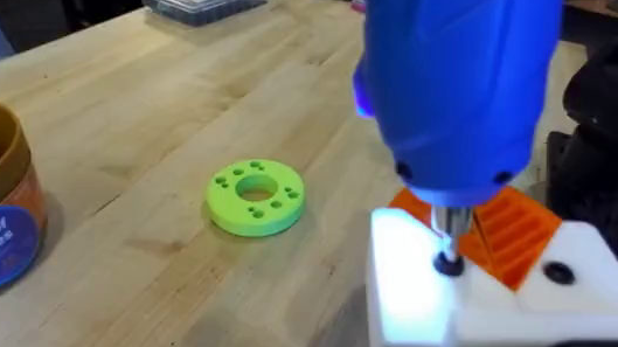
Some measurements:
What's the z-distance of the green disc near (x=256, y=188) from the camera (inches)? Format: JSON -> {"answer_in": 16.0}
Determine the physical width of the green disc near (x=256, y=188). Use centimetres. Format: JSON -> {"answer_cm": 8.5}
